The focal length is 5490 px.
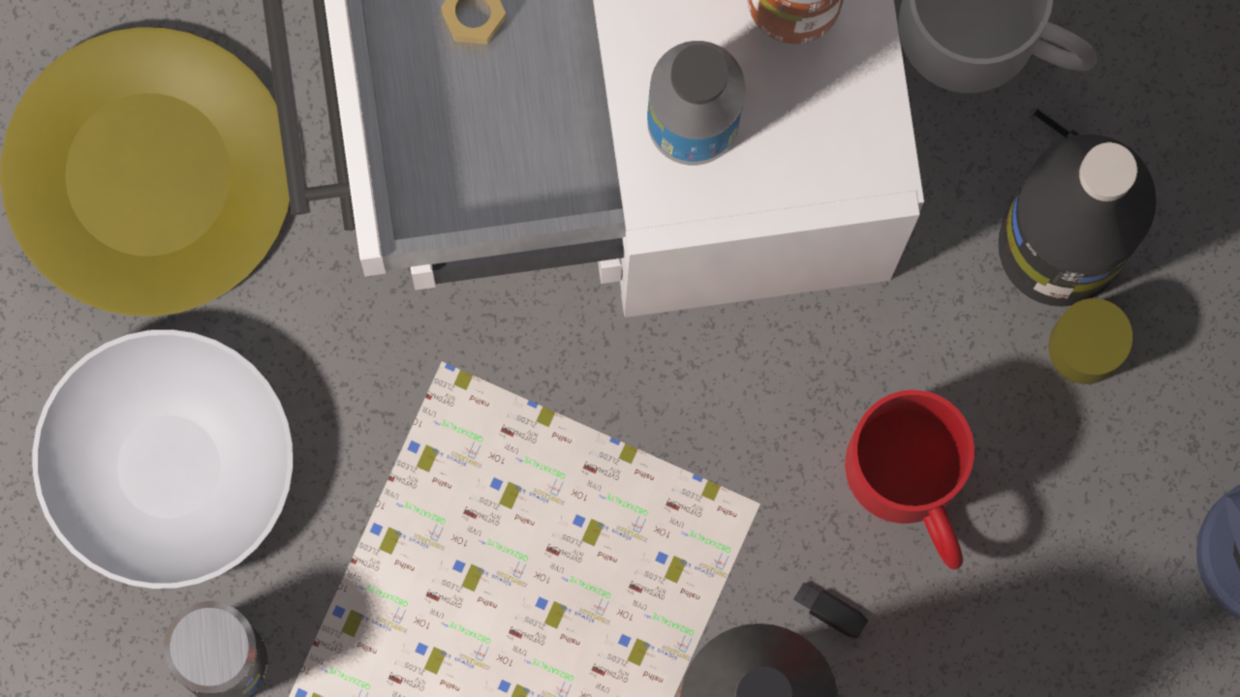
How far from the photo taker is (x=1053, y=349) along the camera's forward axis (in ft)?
10.77

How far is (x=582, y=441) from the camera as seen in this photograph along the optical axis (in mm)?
3303

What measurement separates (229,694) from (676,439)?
0.32m

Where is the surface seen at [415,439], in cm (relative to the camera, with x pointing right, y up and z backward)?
(-12.3, -5.4, -330.2)

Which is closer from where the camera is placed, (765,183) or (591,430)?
(765,183)

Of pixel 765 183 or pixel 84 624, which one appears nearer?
pixel 765 183

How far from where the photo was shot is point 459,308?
3.31 metres

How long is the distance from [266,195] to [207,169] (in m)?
0.04

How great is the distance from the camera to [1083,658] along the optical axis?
10.795 feet

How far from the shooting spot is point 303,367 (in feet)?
10.85

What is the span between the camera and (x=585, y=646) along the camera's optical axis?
3.29 m

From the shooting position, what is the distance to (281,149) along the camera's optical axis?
330.7cm

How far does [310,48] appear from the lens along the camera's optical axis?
3330mm

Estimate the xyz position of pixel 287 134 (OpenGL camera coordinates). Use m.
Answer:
(-0.187, 0.121, -3.087)

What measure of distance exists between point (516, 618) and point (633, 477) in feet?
0.36

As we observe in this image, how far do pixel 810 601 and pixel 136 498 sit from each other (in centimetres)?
40.9

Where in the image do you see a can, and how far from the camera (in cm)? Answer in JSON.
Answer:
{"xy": [215, 651], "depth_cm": 315.2}

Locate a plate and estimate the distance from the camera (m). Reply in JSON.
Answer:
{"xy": [144, 171], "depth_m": 3.316}
